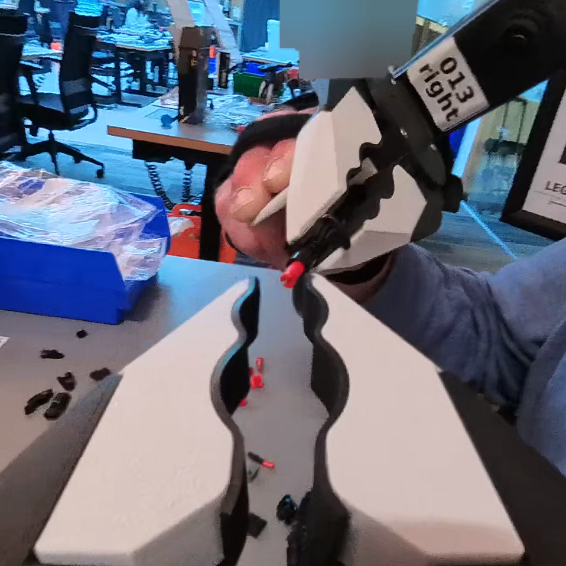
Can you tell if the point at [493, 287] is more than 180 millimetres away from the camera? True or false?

True

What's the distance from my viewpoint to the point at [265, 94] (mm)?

The camera is 2712 millimetres from the point at [265, 94].

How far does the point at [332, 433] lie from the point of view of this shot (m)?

About 0.079 metres from the camera.

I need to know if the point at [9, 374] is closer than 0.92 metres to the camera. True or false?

True

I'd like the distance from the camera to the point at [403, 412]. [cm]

Approximately 8.3 centimetres.

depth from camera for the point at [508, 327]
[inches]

It's about 16.3 inches away.

